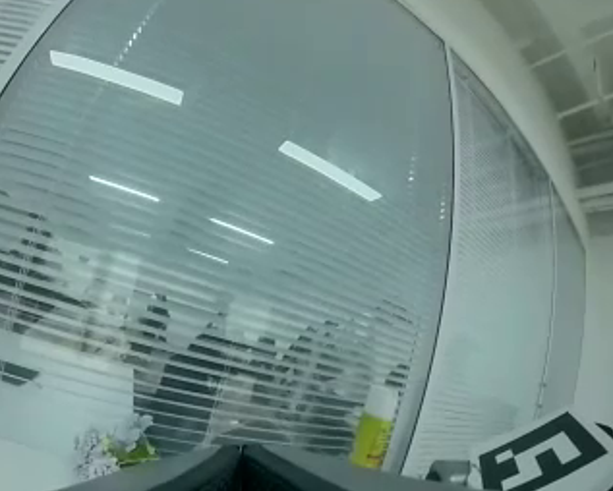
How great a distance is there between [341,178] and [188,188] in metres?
0.329

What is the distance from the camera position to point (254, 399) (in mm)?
457

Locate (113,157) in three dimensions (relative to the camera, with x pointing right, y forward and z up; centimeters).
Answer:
(-29.8, 40.4, 15.6)

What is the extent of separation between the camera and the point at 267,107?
587 millimetres

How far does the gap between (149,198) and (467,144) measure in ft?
3.432

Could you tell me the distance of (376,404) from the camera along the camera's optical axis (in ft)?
1.528

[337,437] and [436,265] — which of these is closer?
[337,437]

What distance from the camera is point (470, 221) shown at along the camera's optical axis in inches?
36.69

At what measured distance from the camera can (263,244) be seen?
1.708 ft

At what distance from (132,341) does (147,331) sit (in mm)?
29

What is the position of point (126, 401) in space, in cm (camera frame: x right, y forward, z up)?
(-26.7, 34.1, -23.2)

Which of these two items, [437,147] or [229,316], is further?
[437,147]

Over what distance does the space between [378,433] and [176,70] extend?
2.456 ft

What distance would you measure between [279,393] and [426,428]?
1.578 ft

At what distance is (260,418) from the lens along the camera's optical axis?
45.6 centimetres

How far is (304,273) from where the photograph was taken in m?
0.557

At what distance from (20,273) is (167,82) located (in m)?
0.418

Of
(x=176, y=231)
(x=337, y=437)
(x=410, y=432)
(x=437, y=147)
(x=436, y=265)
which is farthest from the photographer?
(x=437, y=147)

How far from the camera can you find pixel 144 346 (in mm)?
375

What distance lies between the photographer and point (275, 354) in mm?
495

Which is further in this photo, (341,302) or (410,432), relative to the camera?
(410,432)

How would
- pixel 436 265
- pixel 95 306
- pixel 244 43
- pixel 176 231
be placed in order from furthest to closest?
1. pixel 436 265
2. pixel 244 43
3. pixel 176 231
4. pixel 95 306

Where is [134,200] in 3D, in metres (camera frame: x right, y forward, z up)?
(-0.264, 0.412, 0.082)
